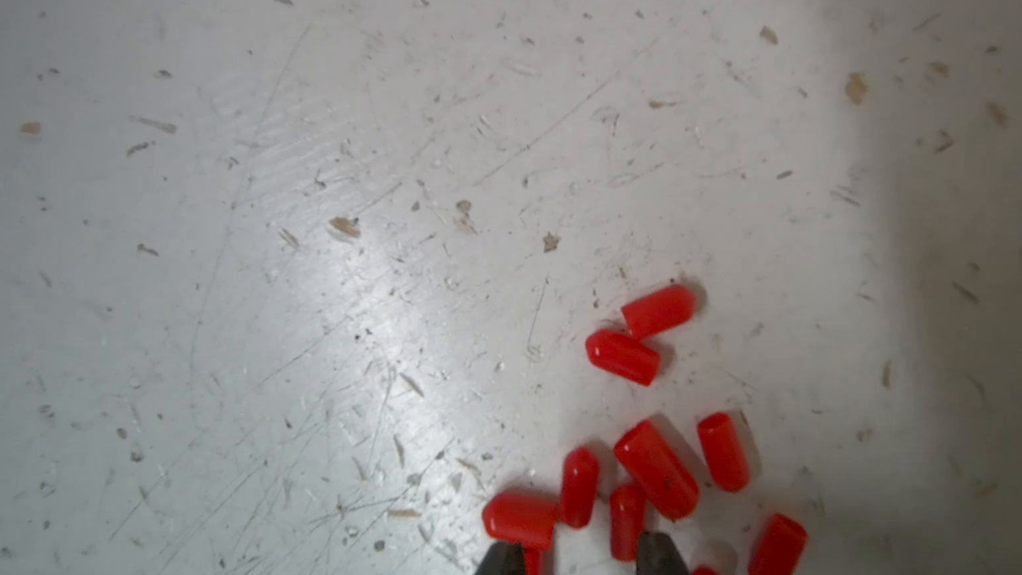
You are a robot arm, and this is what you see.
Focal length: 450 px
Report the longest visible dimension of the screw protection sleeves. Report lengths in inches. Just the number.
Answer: 1.0
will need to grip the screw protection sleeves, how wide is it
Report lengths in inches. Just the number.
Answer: 0.5
